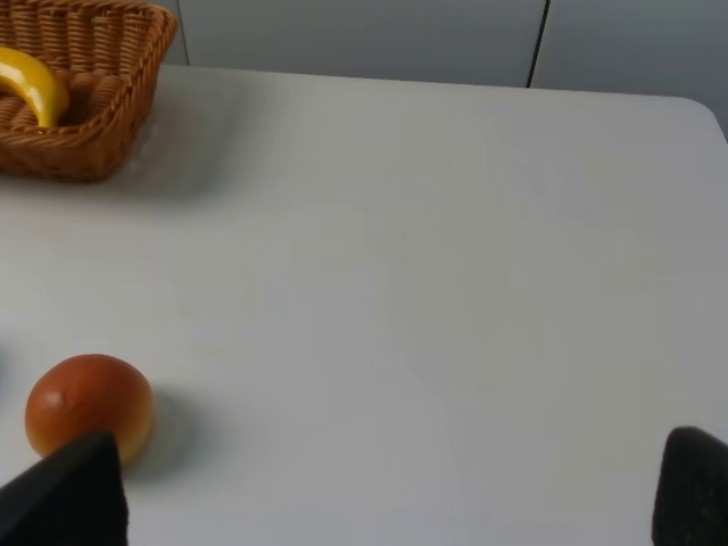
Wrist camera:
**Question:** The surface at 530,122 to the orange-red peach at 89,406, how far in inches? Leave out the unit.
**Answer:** 17.5

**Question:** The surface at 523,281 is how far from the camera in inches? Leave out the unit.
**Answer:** 19.5

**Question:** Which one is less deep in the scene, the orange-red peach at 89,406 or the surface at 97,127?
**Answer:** orange-red peach at 89,406

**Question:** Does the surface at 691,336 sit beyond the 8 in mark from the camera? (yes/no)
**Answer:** yes

